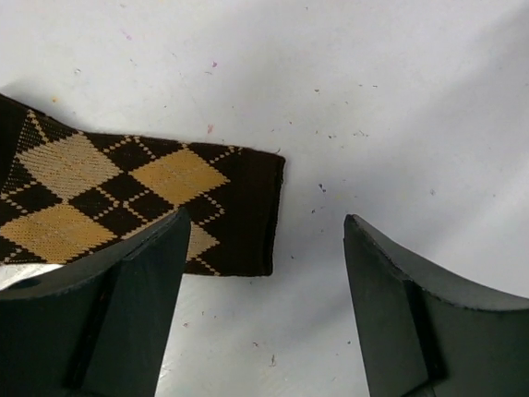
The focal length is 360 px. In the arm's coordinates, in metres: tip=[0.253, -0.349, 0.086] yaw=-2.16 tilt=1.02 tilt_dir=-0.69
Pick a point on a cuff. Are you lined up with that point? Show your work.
Cuff: at (249, 208)
Going straight down, the gripper lands at: (252, 222)
Gap right in the image ≈ -0.002 m
Gap up in the image ≈ 0.008 m
Image right, in the arm's axes = (cos(yaw), sin(yaw)) = (cos(-2.16), sin(-2.16)) = (-0.556, -0.831)
Image up, in the arm's axes = (-sin(yaw), cos(yaw)) = (0.831, -0.556)
Move = gap right × image right + gap up × image up = -0.002 × (-0.556, -0.831) + 0.008 × (0.831, -0.556) = (0.008, -0.003) m
Target = tip + move = (0.253, -0.349) + (0.008, -0.003) = (0.261, -0.352) m
Length of the move = √(0.008² + (-0.003)²) = 0.009 m
Lined up (within 0.02 m)? 0.009 < 0.02, so yes
